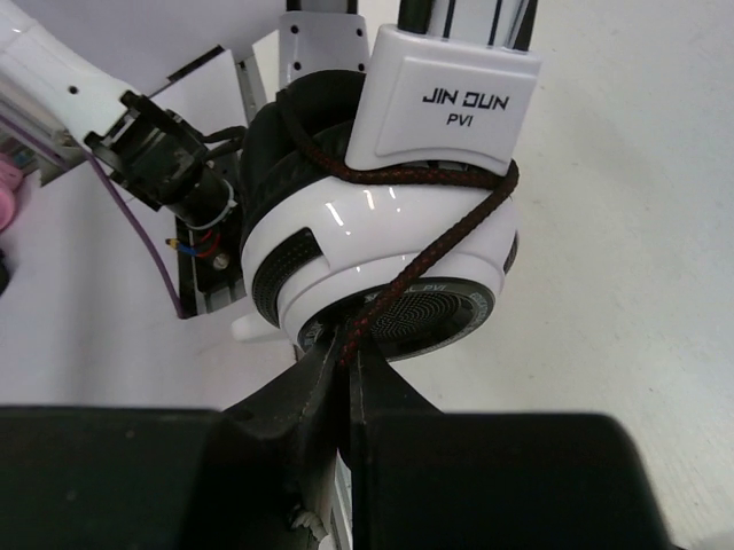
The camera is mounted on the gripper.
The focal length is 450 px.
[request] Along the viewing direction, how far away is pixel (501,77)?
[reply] Around 11.8 cm.
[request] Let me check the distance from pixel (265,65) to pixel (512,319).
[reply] Around 49.0 cm.
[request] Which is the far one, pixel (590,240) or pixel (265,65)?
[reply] Pixel (265,65).
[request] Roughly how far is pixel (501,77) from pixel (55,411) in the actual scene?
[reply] Around 12.1 cm.
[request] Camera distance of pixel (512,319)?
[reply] Around 33.6 cm.
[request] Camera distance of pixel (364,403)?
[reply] Around 7.9 cm.
